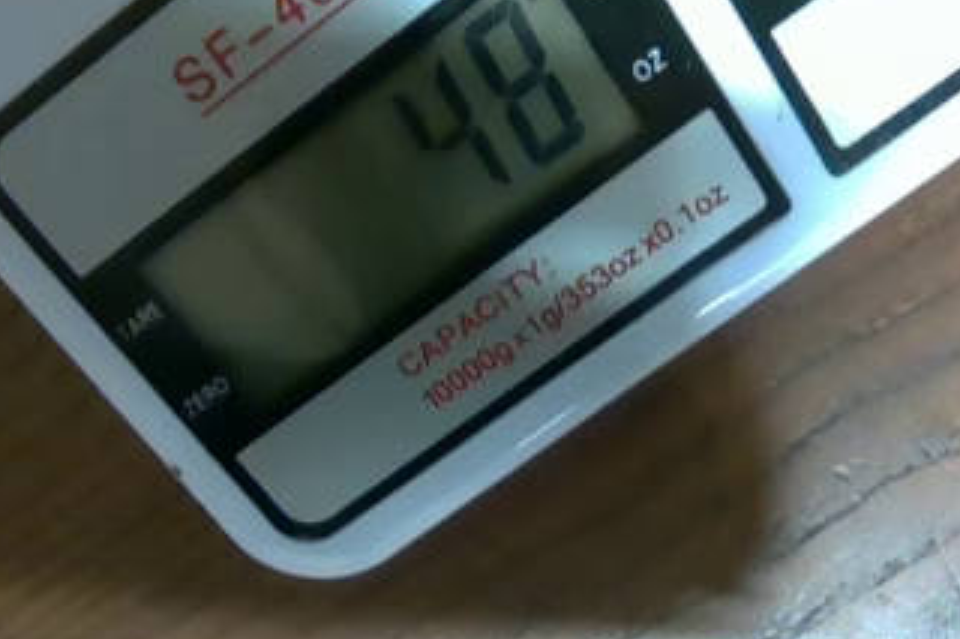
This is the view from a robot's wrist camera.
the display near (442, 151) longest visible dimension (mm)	51
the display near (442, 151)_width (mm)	20
